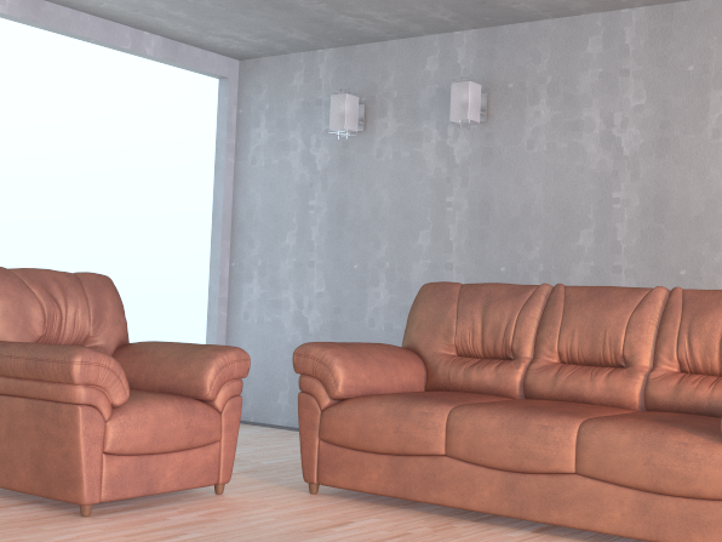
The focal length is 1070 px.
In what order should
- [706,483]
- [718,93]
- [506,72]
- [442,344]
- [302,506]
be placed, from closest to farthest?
[706,483]
[302,506]
[442,344]
[718,93]
[506,72]

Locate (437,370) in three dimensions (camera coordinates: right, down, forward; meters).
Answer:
(0.36, 0.46, 4.97)

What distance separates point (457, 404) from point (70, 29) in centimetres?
347

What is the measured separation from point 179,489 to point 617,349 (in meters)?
1.90

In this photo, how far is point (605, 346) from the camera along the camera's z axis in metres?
4.57

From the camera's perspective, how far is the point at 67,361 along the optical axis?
12.8 ft

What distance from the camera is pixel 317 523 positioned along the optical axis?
4024mm

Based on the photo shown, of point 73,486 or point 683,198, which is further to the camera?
point 683,198

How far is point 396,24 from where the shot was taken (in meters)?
6.28

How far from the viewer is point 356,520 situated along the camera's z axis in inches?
161

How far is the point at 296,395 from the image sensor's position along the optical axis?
274 inches

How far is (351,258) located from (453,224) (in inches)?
30.4

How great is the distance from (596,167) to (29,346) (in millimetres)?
3157

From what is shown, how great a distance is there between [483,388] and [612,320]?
0.65 metres

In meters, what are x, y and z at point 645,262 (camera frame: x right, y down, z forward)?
(1.48, -0.04, 5.58)

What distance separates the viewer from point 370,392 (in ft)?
15.4

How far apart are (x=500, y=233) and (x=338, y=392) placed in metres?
1.94

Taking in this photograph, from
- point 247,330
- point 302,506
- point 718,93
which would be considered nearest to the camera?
point 302,506

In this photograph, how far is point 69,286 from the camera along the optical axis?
4.74 meters

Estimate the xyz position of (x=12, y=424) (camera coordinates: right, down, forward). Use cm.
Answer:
(-133, 59, 412)

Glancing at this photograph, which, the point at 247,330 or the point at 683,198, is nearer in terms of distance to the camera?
the point at 683,198

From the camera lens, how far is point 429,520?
4.16m

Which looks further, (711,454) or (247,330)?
(247,330)
